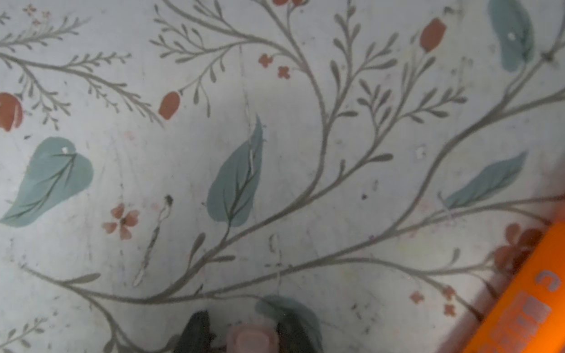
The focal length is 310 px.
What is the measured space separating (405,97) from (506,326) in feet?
0.222

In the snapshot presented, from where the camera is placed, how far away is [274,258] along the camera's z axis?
98 millimetres

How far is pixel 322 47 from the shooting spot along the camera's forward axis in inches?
3.77

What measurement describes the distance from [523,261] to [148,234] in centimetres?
11.8

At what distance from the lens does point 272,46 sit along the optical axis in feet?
0.308

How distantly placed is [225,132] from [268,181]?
0.79 inches

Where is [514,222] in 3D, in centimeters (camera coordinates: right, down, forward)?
(7.1, 1.3, 10.5)

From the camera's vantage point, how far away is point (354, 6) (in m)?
0.096

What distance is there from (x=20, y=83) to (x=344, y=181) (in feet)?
0.351

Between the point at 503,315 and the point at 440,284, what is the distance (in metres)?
0.017

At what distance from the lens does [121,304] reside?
9.4cm

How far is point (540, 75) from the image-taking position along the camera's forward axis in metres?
0.103

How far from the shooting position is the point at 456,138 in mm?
102

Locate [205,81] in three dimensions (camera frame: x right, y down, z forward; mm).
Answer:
(-25, -28, 92)

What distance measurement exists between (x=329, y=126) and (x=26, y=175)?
0.098 meters

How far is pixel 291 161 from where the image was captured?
97mm

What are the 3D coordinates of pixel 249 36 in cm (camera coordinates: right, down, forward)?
(-1.1, -4.1, 9.3)

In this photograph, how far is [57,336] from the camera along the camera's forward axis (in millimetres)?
93
